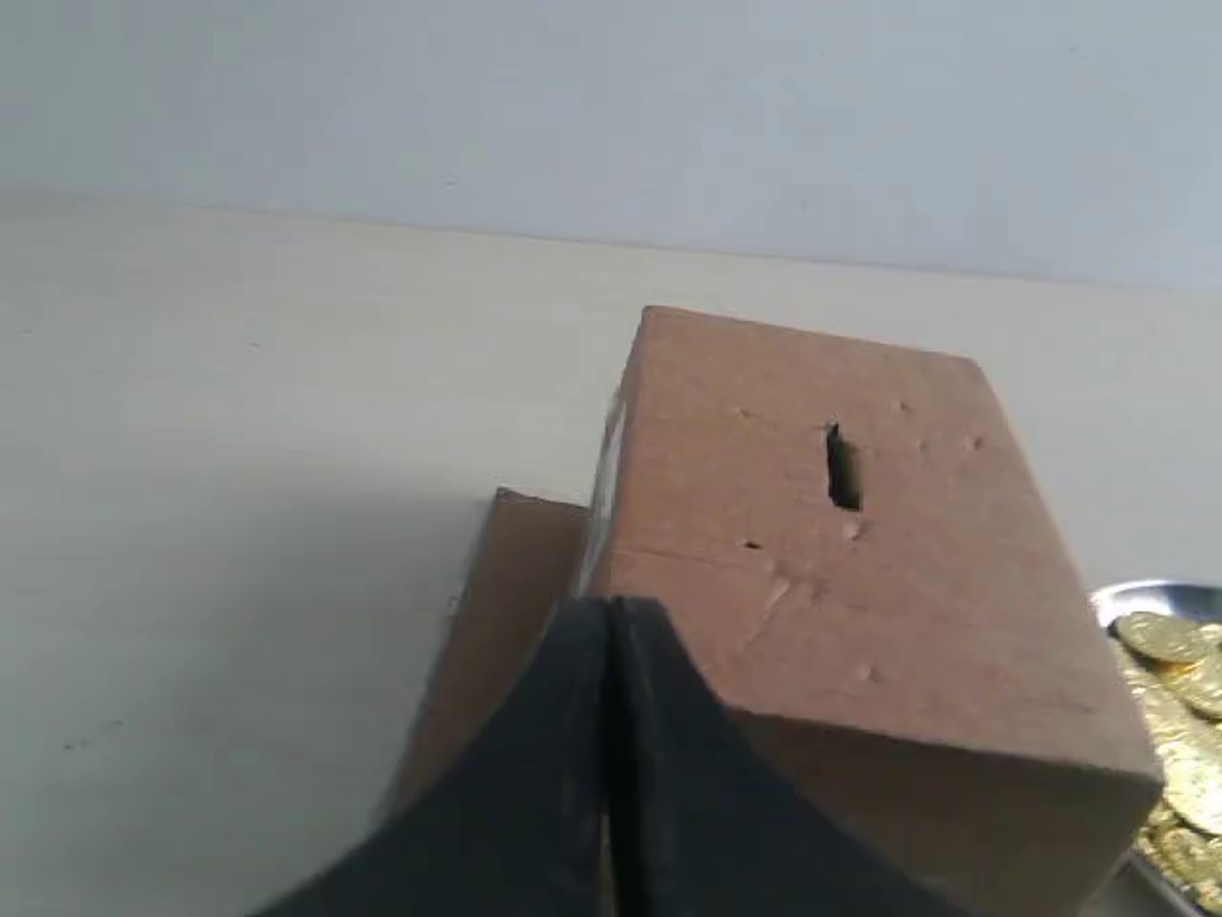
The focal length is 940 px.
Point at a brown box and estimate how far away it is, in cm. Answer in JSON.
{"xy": [905, 648], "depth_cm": 22.9}
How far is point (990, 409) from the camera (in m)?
0.33
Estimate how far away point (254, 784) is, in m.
0.29
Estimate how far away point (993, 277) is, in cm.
71.1
